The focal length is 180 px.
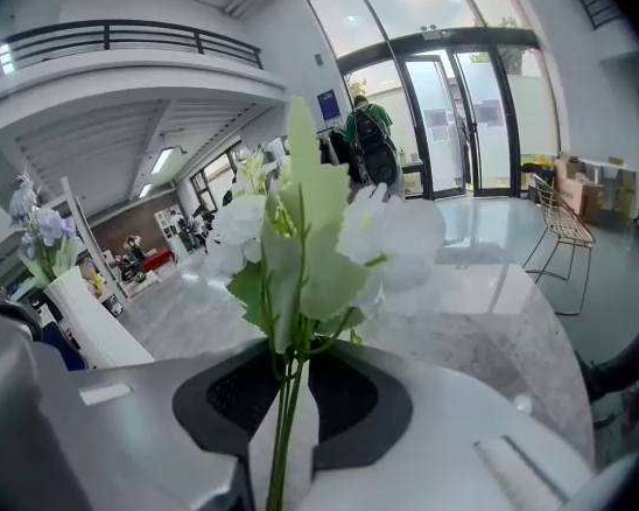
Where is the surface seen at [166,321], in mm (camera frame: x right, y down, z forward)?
(-406, 183, 356)

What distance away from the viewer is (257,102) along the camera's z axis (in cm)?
219.3

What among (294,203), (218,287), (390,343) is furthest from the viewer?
(218,287)

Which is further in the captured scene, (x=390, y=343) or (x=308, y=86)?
(x=308, y=86)

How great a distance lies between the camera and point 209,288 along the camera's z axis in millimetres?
459

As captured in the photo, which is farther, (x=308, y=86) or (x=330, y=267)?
(x=308, y=86)

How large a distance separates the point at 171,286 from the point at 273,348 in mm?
742

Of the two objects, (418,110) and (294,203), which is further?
(418,110)

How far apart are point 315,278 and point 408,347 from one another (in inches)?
7.74

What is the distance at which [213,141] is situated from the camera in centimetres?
342.9

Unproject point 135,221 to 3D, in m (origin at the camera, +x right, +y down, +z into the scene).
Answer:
(-5.774, -1.073, 3.798)

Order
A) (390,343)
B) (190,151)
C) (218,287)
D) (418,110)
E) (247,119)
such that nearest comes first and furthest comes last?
1. (390,343)
2. (218,287)
3. (418,110)
4. (247,119)
5. (190,151)

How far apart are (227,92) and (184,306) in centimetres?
268.3

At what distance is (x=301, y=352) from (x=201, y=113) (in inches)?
149.53

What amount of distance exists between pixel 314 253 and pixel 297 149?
0.048 meters

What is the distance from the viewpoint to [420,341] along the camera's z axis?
19.8 centimetres

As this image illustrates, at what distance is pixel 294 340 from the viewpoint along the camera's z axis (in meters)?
0.078

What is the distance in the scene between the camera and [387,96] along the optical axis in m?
2.147

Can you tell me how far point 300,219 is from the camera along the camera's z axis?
2.89 inches

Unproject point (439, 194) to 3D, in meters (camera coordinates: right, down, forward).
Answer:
(2.036, -1.008, 2.634)

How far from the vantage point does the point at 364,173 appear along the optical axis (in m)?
2.528

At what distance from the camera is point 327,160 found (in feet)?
7.724

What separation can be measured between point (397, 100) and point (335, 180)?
11.111ft
